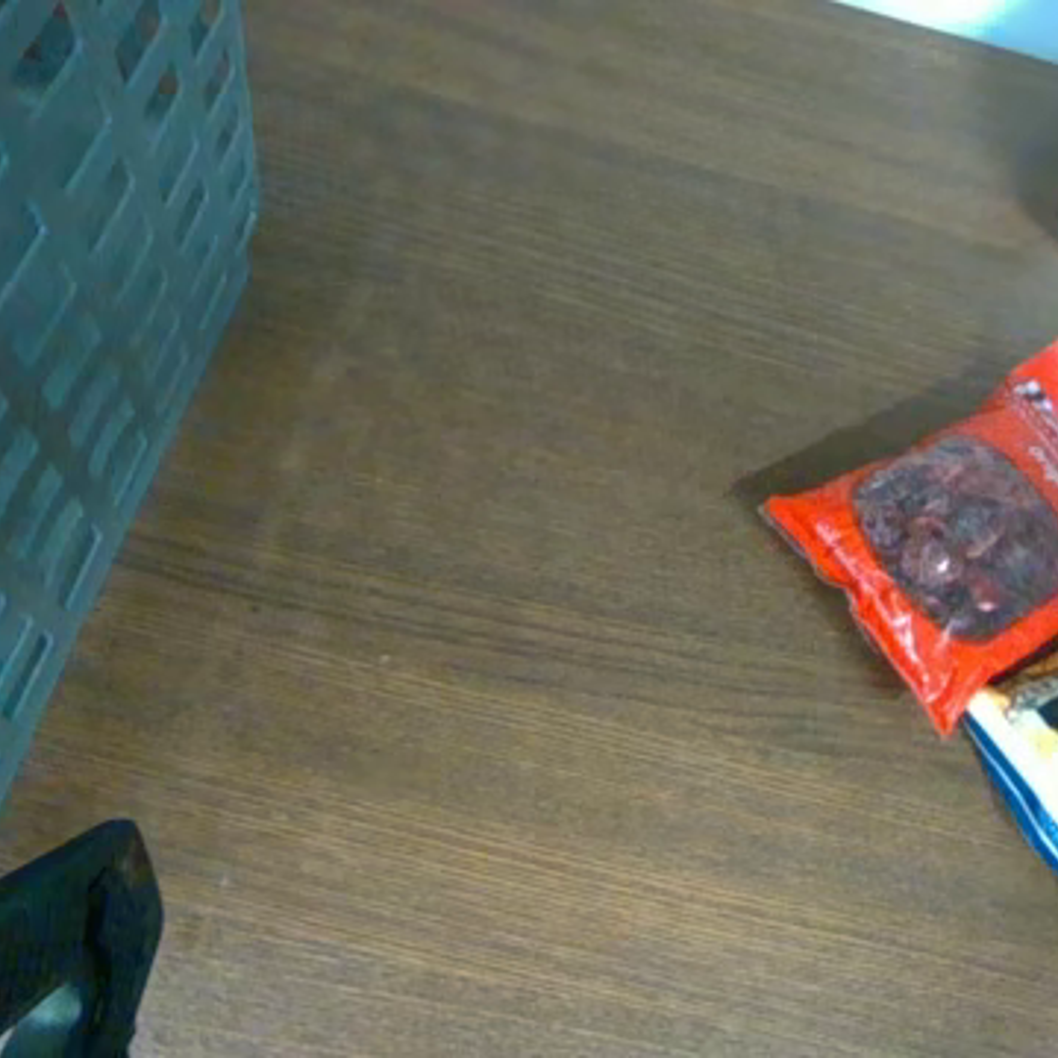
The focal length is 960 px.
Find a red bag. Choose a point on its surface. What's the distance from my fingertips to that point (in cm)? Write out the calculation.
Where the fingertips would meet: pixel (622, 870), depth: about 9.5 cm
Red bag: pixel (997, 530), depth: about 38.3 cm
Ahead = object depth - fingertip depth = 38.3 - 9.5 = 28.8 cm
Right of the fingertips: about 14.8 cm
Down from the fingertips: about -3.4 cm
Distance = sqrt(ahead^2 + right^2 + down^2) = sqrt(28.8^2 + 14.8^2 + (-3.4)^2) = 32.6 cm
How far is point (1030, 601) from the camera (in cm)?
37.4
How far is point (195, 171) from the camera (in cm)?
30.8
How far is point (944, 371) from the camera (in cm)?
45.1
